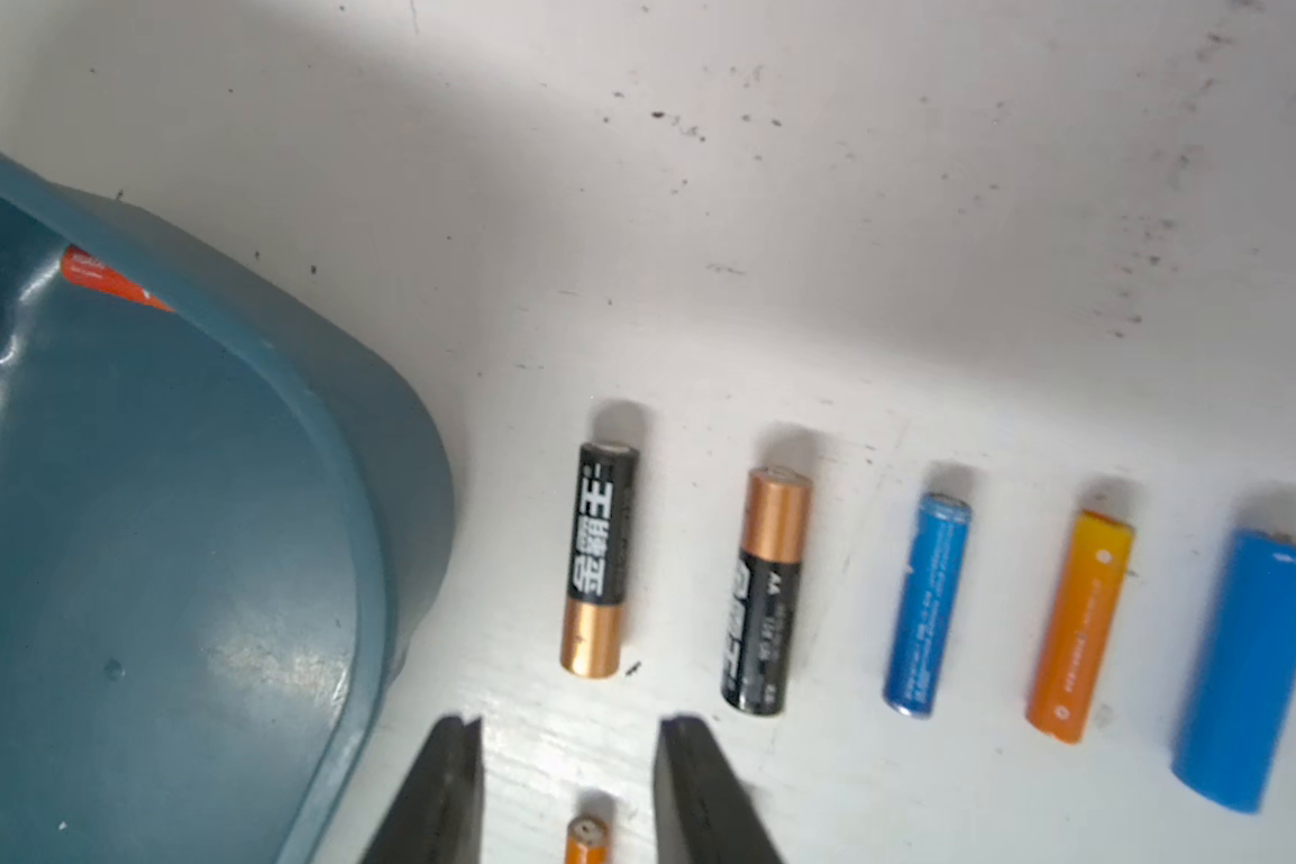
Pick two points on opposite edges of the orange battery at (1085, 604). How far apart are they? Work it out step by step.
Real size ≈ 4.3 cm
Edge pixels: (1051, 735), (1108, 517)
Size in the image = √((1108 − 1051)² + (735 − 517)²) = 225 px
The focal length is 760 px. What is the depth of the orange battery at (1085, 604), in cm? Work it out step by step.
Distance = focal length × real size / size in the image = 760 × 4.3 / 225 = 14.5 cm
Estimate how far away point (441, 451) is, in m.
0.19
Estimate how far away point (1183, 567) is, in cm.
15.6
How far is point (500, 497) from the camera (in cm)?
18.5
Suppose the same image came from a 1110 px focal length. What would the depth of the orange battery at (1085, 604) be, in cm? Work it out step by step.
Distance = focal length × real size / size in the image = 1110 × 4.3 / 225 = 21.2 cm
